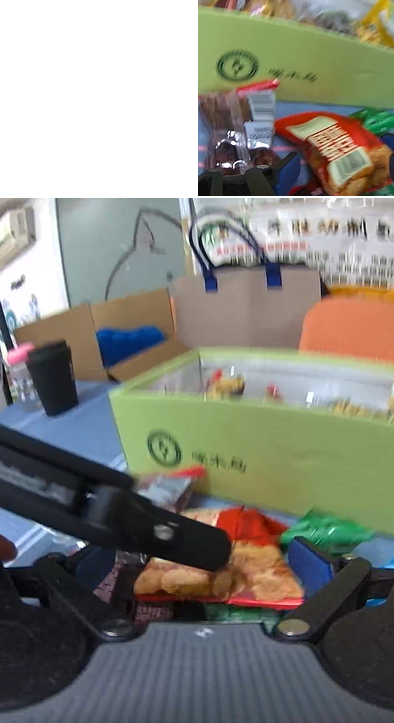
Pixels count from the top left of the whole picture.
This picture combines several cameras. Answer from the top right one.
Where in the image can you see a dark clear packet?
(231, 126)

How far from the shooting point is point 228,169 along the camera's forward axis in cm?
14.6

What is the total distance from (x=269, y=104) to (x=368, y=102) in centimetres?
13.0

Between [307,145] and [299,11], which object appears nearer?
[307,145]

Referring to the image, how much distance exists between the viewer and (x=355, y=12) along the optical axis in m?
0.332

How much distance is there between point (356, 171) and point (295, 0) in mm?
247

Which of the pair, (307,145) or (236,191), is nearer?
(236,191)

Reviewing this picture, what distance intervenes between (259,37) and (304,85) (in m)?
0.073

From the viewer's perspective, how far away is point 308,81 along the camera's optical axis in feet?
0.694

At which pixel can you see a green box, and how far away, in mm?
(295, 57), 183 mm

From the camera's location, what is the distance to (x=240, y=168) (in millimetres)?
148

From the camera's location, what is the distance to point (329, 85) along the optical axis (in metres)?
0.221

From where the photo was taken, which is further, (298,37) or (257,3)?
(257,3)

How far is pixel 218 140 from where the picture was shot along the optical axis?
0.496 feet

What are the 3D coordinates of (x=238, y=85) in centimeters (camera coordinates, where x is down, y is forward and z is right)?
(-1.2, 19.6, -5.2)

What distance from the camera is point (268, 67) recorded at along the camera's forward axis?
0.187 m

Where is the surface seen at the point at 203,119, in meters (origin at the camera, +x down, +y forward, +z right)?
(0.016, 0.162, -0.072)

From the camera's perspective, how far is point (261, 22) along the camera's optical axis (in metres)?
0.150

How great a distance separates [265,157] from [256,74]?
2.81 inches
